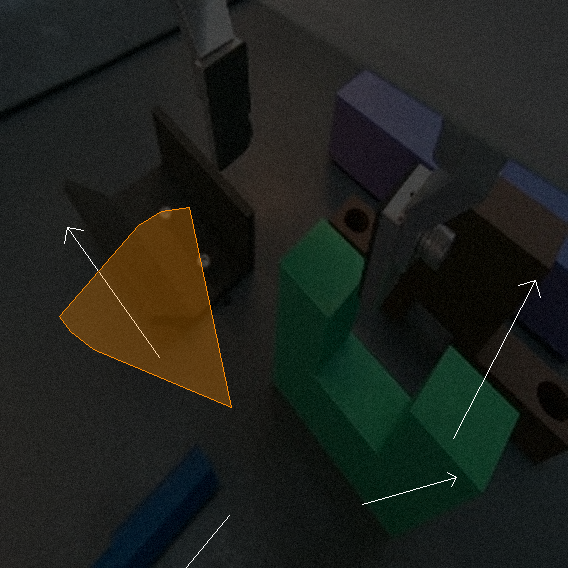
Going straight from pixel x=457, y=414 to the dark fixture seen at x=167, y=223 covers 0.232m.
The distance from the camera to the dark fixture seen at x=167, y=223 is 0.282m.
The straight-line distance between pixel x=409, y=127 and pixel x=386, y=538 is 0.221m.
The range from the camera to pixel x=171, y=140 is 0.271m.
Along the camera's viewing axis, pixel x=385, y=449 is 0.156m out.
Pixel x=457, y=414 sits 0.127m from the camera.
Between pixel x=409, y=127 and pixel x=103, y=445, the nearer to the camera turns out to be pixel x=103, y=445.
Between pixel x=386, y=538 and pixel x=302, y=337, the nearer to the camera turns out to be pixel x=302, y=337.
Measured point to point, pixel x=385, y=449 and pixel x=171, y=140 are 0.224m apart.
